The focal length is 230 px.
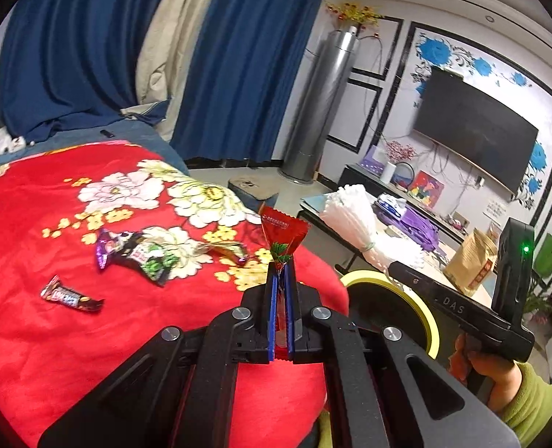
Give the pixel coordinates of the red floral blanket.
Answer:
(59,342)

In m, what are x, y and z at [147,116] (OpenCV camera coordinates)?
(-0.849, -0.700, 1.187)

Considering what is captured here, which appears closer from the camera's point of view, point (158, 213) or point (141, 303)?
point (141, 303)

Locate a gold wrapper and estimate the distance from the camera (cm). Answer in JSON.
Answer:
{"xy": [227, 250], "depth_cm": 30.2}

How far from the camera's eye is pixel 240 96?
70.01 inches

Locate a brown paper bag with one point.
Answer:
(471, 258)

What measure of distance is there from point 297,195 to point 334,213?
1.979m

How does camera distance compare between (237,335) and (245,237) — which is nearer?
(237,335)

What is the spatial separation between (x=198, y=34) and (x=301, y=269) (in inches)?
73.12

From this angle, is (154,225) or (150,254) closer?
(150,254)

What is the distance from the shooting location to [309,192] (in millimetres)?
2335

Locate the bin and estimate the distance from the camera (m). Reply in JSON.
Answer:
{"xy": [430, 335], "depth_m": 0.360}

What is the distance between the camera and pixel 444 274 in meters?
0.766

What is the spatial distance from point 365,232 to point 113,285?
27.8cm

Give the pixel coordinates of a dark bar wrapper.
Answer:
(70, 299)

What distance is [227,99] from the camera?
1.708m

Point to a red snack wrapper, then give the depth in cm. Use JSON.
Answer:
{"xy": [283, 236], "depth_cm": 11.4}

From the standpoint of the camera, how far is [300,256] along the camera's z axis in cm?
35.0

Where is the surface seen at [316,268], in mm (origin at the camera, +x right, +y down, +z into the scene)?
(62, 68, 338)

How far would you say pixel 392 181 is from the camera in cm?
203.1

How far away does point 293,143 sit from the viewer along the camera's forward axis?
2374 millimetres

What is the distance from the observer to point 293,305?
3.33 inches

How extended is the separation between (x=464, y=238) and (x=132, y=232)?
2098 millimetres
